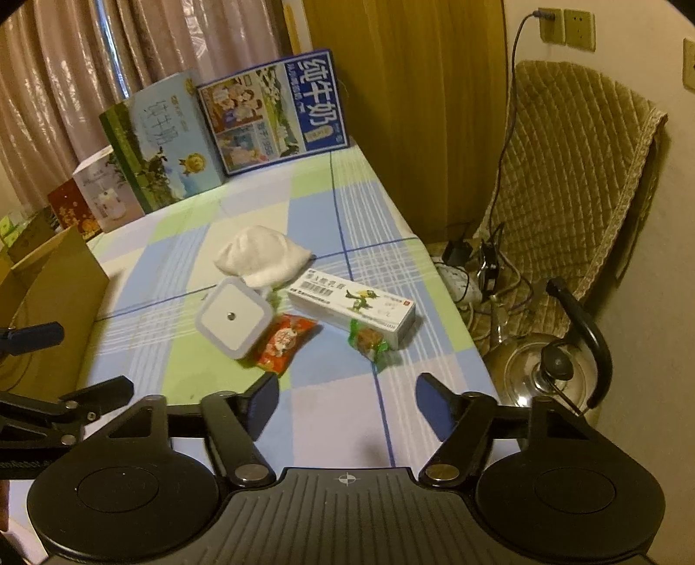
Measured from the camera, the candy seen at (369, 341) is 0.272 m away.
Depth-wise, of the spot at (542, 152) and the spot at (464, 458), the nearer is the spot at (464, 458).
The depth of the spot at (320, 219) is 0.468 m.
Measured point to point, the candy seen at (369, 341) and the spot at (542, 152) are 0.635 m apart.
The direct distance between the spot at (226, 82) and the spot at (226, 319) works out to 0.520 m.
